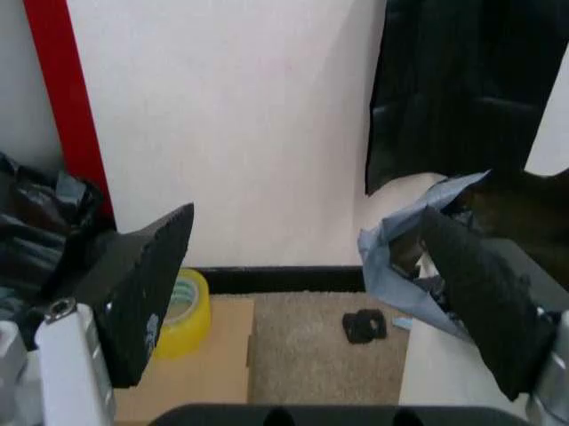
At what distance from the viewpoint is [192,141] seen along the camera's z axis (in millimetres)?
521

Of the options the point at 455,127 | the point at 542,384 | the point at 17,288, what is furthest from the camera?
the point at 455,127

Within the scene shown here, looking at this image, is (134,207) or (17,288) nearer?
(17,288)

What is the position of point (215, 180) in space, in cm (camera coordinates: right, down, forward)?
(-13.3, -4.9, 54.9)

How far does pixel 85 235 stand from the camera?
1.838 feet

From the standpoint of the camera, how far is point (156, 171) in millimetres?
539

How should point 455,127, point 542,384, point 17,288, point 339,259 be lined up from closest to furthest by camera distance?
point 542,384
point 17,288
point 455,127
point 339,259

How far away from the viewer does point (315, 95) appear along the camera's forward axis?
0.499m

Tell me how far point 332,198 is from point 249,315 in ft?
0.760

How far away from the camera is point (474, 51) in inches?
17.83

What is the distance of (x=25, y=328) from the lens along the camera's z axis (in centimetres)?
39.8

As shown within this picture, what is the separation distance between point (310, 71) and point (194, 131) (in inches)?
8.67

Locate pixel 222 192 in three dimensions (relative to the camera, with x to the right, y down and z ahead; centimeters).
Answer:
(-12.2, -3.3, 55.9)

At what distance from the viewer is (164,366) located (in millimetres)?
436

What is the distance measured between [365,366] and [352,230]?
20.0 centimetres

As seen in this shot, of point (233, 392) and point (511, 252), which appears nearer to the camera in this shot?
point (511, 252)

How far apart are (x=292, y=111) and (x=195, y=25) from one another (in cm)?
18.8

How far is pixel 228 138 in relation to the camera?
52.1cm

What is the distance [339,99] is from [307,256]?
25.3 cm

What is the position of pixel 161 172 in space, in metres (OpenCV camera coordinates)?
(-0.234, -0.060, 0.539)

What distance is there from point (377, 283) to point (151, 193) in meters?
0.467

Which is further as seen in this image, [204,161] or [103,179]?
[103,179]

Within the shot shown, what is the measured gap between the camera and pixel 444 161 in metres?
0.537
